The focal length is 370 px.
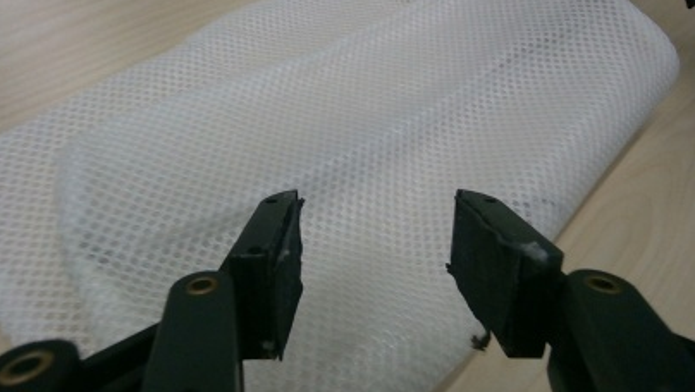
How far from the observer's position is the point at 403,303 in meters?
0.15

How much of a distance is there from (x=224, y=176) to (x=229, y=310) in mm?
112

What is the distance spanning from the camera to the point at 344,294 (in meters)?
0.15

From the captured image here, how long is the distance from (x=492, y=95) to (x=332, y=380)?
167 mm

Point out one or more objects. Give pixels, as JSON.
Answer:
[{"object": "mesh bag", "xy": [362, 131]}]

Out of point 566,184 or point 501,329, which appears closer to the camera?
point 501,329

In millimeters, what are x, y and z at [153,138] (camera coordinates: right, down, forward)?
(-88, -26, 168)

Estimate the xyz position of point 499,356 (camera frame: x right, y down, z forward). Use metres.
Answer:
(0.060, 0.063, 0.146)

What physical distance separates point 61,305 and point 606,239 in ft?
0.78

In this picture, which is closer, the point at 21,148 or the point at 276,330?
the point at 276,330

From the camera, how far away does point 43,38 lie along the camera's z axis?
0.652ft

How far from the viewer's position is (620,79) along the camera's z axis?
0.655 ft

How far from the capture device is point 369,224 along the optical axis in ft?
0.56

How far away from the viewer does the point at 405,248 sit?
166mm

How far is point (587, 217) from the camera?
7.39 inches

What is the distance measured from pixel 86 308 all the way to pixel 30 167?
77 millimetres

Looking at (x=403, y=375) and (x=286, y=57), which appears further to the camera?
(x=286, y=57)

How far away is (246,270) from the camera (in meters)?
0.07
